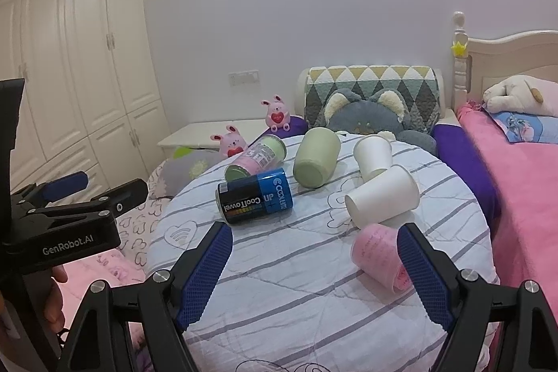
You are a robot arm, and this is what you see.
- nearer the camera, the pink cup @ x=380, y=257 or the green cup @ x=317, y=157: The pink cup
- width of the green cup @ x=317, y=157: 72 millimetres
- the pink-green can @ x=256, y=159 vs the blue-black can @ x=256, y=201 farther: The pink-green can
